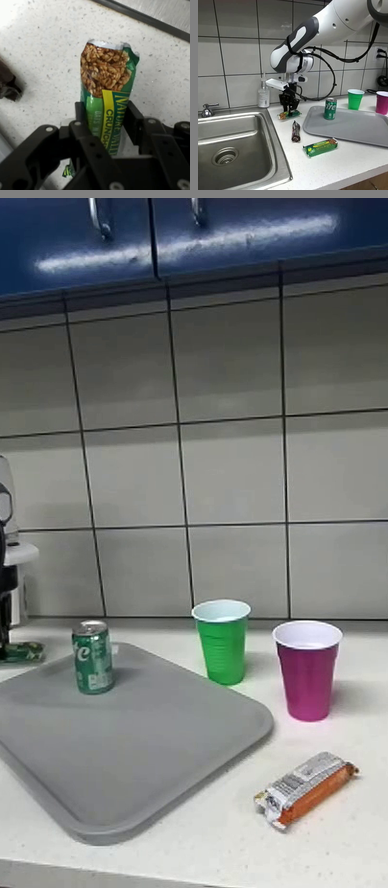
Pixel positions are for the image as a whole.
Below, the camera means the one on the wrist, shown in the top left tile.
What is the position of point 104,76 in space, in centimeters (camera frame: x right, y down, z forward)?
(0.7, -1.3, 14.1)

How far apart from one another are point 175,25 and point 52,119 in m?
0.14

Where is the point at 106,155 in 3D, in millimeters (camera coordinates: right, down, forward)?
(5, 27, 89)

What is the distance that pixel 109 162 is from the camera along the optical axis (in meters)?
0.08

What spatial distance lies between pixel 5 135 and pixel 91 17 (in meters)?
0.14

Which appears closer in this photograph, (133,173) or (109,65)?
(133,173)

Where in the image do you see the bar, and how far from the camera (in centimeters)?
(106,105), 14.8 centimeters

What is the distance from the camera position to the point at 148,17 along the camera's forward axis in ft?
0.58

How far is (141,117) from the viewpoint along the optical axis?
0.466 feet

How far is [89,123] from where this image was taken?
153 millimetres

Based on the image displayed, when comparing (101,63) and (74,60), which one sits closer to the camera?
(101,63)

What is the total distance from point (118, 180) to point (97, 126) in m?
0.08

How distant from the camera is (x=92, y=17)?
0.17 m

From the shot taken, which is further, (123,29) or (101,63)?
(123,29)

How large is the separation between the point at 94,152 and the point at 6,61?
0.13m

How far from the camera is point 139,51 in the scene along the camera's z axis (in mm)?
185

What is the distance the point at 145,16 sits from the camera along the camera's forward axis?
0.17 metres

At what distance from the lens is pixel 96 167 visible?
8.0 cm
